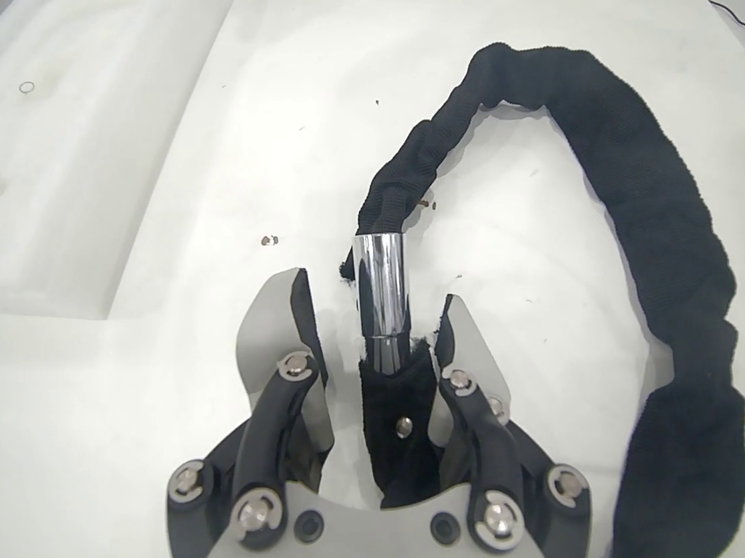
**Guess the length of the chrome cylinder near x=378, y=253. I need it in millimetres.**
~47 millimetres

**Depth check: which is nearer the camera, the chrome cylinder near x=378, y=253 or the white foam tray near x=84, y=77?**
The chrome cylinder

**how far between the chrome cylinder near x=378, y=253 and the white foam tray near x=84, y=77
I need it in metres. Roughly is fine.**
~0.24 metres

